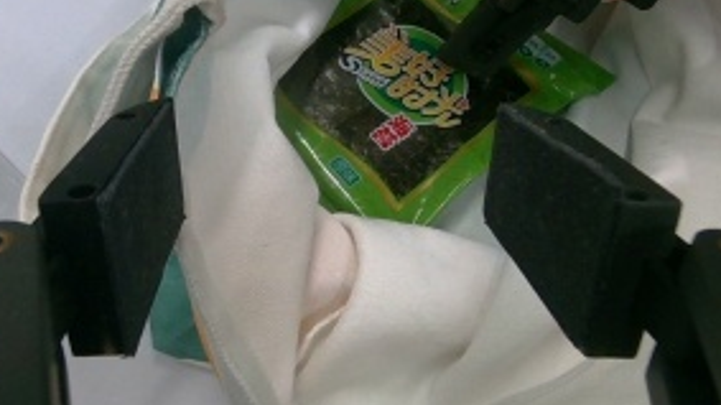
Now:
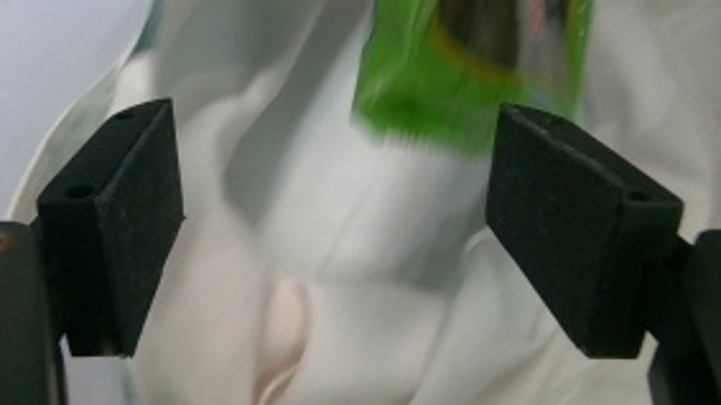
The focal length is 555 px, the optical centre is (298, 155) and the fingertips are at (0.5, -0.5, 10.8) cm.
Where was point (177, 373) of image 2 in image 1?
[223, 298]
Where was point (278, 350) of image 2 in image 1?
[325, 289]
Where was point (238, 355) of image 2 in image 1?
[285, 289]
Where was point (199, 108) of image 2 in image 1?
[247, 29]
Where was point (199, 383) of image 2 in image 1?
[248, 315]
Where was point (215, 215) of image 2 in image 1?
[264, 137]
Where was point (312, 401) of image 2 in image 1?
[358, 345]
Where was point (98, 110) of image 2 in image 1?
[128, 53]
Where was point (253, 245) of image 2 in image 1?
[302, 174]
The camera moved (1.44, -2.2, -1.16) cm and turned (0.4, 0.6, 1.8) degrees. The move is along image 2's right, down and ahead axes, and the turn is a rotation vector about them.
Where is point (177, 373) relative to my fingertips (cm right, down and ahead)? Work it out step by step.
Match in image 1: (223, 298)
Lens distortion: small
Corrected for the turn = (223, 298) rotated by (-0.4, -0.6, -1.8) degrees = (222, 305)
Parallax in y = 305 - 373 = -68 px
Pixels from centre = 305 - 155 = 150 px
Depth = (focal length * move down - pixels from centre * move ahead) / parallax = (555 * (-2.2) - 150 * (-1.16)) / (-68) = (-1221 - (-174)) / (-68) = -1047 / (-68) = 15.4 cm
Right of the camera = (x - centre x) * depth / focal length = (177 - 298) * 15.4 / 555 = -3.4 cm
Down from the camera = (y - centre y) * depth / focal length = (373 - 155) * 15.4 / 555 = 6.0 cm
Offset = (right, down, depth) - fingertips = (-3.4, 6.0, 15.4) - (0.5, -0.5, 10.8) = (-3.9, 6.5, 4.6) cm
If I closed now, would that point be between the fingertips? no
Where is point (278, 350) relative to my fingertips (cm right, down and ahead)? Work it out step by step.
Match in image 1: (325, 289)
Lens distortion: small
Corrected for the turn = (325, 289) rotated by (-0.4, -0.6, -1.8) degrees = (323, 292)
Parallax in y = 292 - 350 = -58 px
Pixels from centre = 292 - 155 = 137 px
Depth = (focal length * move down - pixels from centre * move ahead) / parallax = (555 * (-2.2) - 137 * (-1.16)) / (-58) = (-1221 - (-158.92)) / (-58) = -1062.08 / (-58) = 18.3 cm
Right of the camera = (x - centre x) * depth / focal length = (278 - 298) * 18.3 / 555 = -0.7 cm
Down from the camera = (y - centre y) * depth / focal length = (350 - 155) * 18.3 / 555 = 6.4 cm
Offset = (right, down, depth) - fingertips = (-0.7, 6.4, 18.3) - (0.5, -0.5, 10.8) = (-1.2, 6.9, 7.5) cm
If I closed now, would that point be between the fingertips? no
